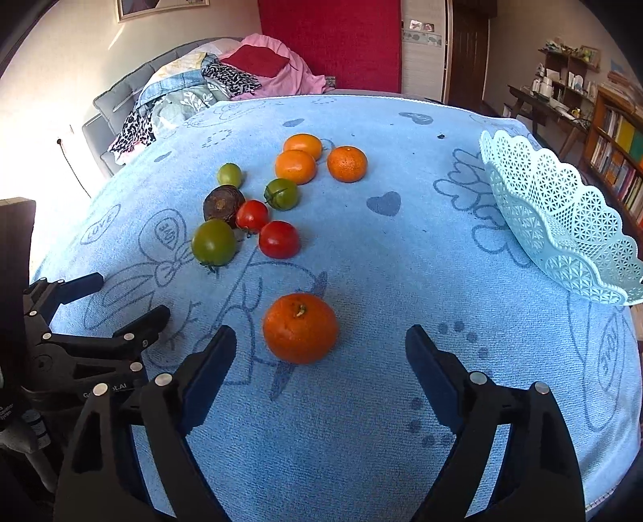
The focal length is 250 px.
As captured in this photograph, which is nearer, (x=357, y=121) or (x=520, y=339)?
(x=520, y=339)

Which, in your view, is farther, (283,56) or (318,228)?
(283,56)

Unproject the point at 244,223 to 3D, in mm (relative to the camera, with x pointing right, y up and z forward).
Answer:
(-59, 32, 190)

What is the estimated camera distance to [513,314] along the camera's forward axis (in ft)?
0.420

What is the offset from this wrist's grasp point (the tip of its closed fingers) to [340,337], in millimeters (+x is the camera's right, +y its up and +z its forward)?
(12, -7, 12)

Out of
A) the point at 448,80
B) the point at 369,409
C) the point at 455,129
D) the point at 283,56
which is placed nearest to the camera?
the point at 369,409

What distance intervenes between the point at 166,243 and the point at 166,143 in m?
0.324

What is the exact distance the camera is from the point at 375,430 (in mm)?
105

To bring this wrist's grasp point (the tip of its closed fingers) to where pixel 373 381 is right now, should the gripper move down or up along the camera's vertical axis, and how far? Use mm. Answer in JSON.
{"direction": "down", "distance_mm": 28}

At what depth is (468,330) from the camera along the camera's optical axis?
130 mm

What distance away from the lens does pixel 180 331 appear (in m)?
0.150

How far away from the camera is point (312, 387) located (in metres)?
0.123

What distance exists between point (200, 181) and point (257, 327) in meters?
0.211

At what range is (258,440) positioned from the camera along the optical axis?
0.104m

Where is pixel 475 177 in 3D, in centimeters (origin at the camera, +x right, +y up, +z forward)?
(18.0, 9.9, 23.1)

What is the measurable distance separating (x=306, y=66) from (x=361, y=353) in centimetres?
237.8

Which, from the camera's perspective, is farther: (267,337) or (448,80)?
(448,80)

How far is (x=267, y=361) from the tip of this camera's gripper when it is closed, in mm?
38

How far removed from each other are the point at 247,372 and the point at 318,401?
0.045m

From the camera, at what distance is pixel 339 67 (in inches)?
89.47

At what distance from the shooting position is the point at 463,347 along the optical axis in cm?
12.5

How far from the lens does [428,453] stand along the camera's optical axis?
0.091 m

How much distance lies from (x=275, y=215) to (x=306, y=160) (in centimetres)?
6.3

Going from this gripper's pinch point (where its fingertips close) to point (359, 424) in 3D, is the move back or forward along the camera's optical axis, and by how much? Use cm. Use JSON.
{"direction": "back", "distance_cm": 2.1}

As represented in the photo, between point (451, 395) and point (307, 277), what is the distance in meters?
0.123

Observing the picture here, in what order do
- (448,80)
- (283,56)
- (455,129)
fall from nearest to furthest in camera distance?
(455,129), (283,56), (448,80)

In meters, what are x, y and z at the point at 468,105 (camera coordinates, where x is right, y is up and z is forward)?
(2.705, 2.857, 3.157)
